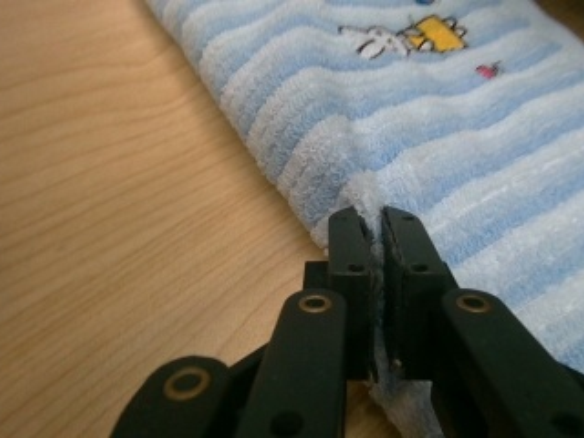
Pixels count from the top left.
camera depth of point (458,261) (cm) ... 9
distance camera to point (210,187) (cm) ... 13
towel in frame ... 1
